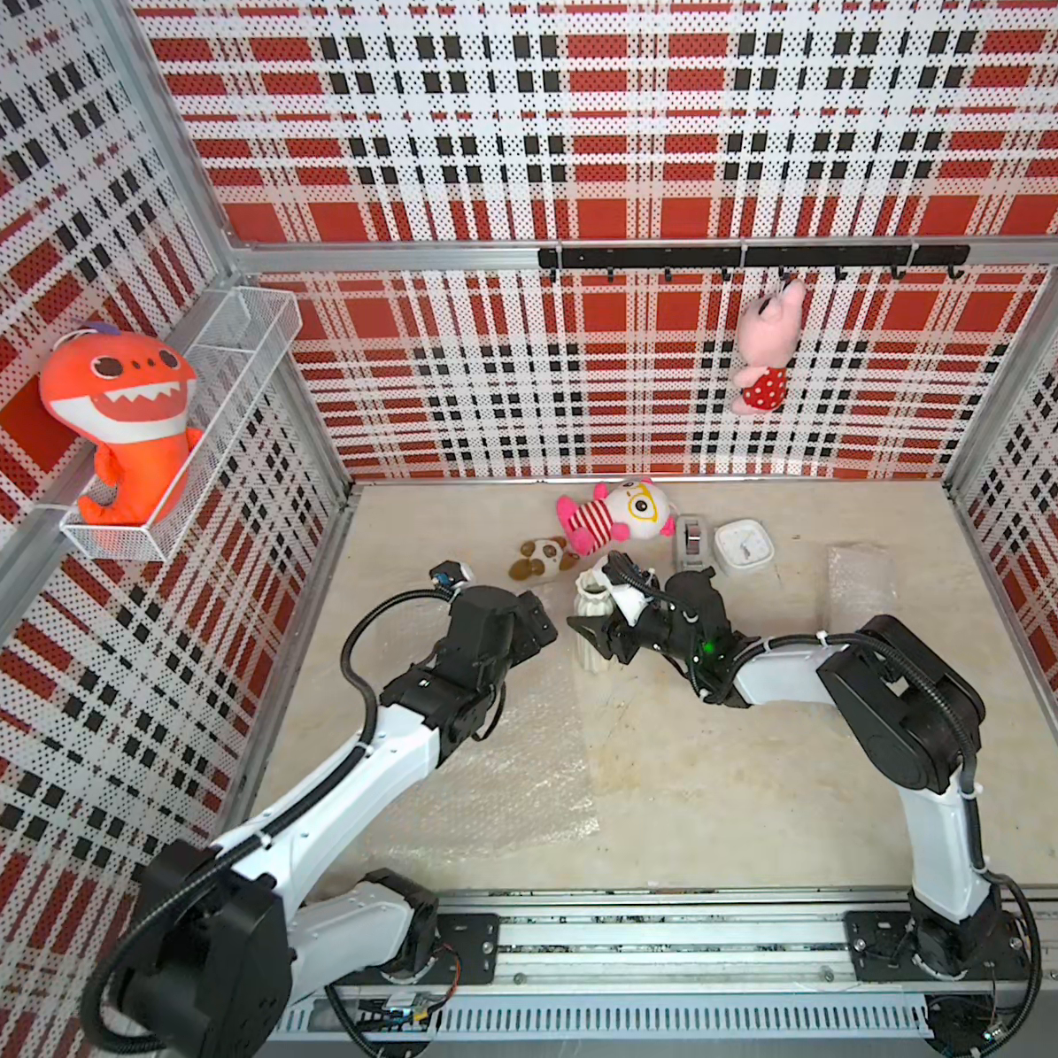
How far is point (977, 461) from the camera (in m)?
1.192
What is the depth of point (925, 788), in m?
0.532
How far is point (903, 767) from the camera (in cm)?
52.7
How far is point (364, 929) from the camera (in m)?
0.576
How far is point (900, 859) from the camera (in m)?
0.822
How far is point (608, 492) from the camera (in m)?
1.125
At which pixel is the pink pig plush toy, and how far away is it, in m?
(769, 328), 0.926 m
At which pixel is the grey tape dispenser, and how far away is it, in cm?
(695, 531), 109.0 cm
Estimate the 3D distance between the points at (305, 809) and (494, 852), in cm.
40.8
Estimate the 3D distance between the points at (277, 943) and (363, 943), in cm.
19.7
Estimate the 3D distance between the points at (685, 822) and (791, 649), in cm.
32.7
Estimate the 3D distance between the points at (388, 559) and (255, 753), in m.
0.358
